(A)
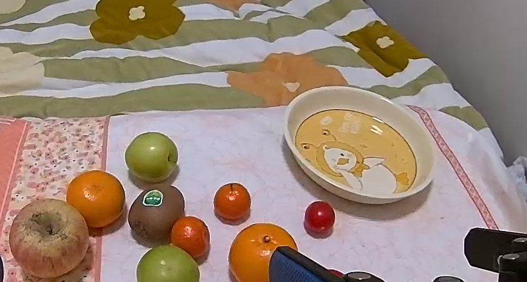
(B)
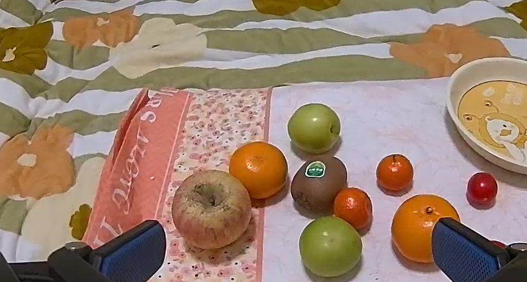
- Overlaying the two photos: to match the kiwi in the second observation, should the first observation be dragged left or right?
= right
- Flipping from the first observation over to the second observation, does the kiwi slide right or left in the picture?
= right
